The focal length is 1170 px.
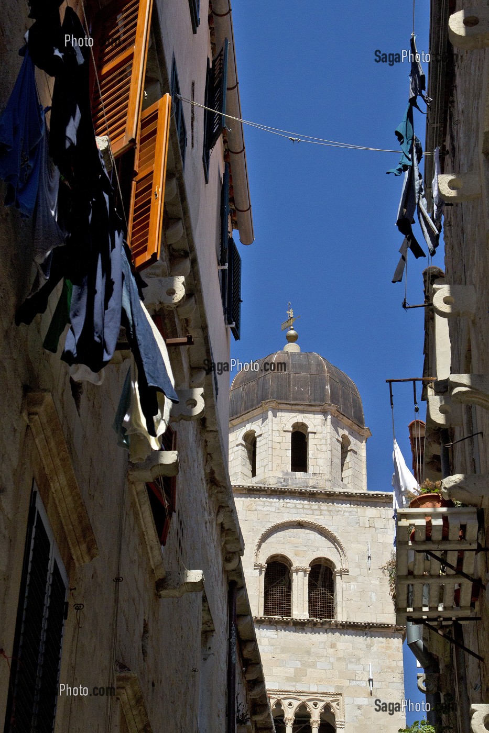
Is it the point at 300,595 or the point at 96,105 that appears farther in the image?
the point at 300,595

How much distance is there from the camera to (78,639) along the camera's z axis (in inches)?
267

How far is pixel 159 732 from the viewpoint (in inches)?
392

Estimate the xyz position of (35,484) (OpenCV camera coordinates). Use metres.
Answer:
(-1.04, 0.59, 5.82)

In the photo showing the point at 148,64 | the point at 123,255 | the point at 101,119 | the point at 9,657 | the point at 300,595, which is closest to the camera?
the point at 9,657

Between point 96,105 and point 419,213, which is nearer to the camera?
point 96,105

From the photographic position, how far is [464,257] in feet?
39.1

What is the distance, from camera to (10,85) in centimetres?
574

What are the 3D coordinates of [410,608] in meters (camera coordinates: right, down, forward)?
(1.70, 2.48, 12.02)

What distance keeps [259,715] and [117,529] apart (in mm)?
13343

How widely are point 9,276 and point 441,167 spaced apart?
36.2 feet

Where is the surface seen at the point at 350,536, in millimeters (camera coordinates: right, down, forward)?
(3209, 5155, 35562)

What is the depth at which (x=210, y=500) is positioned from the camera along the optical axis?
585 inches

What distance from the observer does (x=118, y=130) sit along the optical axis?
7977mm

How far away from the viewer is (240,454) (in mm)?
37281

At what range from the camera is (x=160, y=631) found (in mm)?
10242

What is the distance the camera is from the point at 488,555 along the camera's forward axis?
10312mm

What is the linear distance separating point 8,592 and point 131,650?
355 cm

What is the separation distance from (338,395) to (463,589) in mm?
26850

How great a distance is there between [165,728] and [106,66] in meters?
5.70

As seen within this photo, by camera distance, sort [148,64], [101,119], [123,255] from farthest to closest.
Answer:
[148,64] → [101,119] → [123,255]

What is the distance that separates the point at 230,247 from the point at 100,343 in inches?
473
